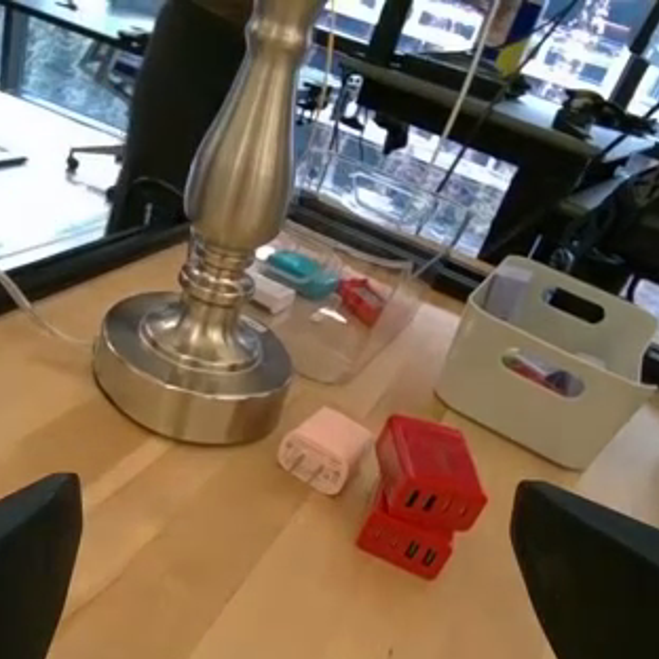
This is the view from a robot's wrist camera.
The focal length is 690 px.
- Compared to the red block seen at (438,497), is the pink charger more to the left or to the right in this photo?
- left
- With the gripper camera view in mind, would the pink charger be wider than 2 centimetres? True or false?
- true
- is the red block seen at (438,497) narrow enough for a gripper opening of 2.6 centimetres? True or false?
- false
